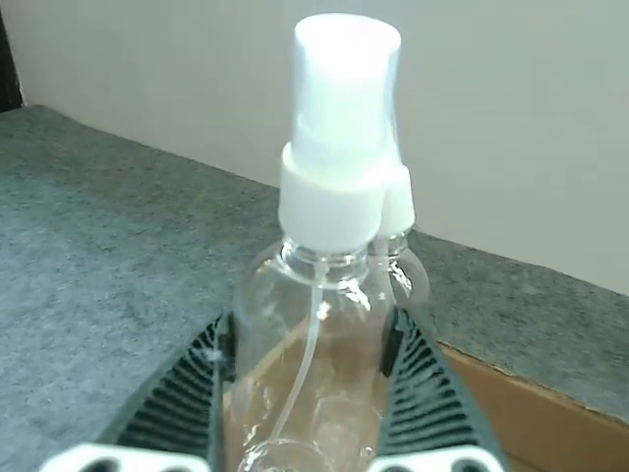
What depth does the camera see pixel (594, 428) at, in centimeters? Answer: 16.7 cm from the camera.
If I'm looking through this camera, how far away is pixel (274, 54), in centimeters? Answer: About 36.0 cm from the camera.
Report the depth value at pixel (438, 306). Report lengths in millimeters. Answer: It's 278 mm away.
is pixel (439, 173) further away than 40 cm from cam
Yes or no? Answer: no
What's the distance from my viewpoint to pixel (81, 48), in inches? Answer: Estimated at 18.5 in.
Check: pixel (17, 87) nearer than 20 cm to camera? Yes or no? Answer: no
